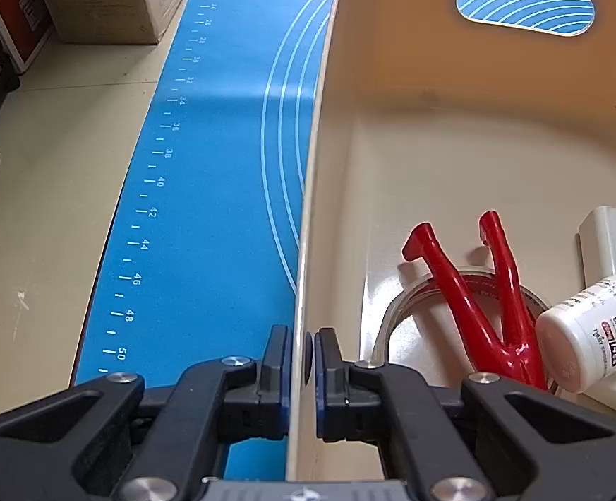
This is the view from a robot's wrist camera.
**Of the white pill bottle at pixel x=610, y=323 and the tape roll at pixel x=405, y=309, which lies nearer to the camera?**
That's the white pill bottle.

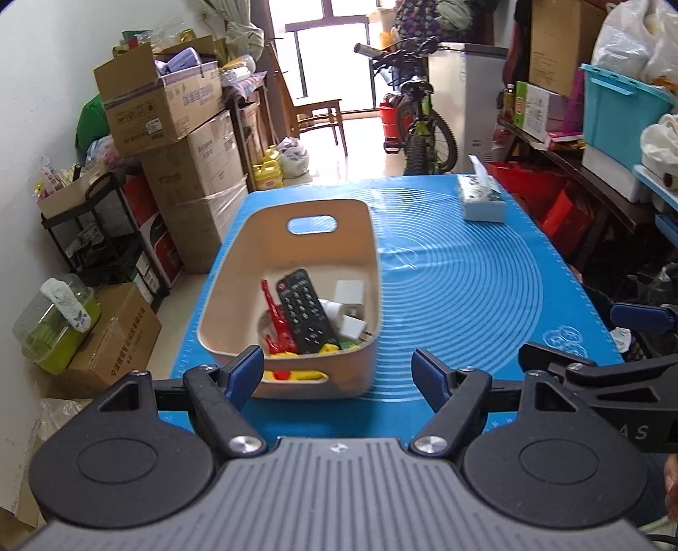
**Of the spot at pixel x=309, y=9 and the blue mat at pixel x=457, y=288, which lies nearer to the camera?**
That's the blue mat at pixel x=457, y=288.

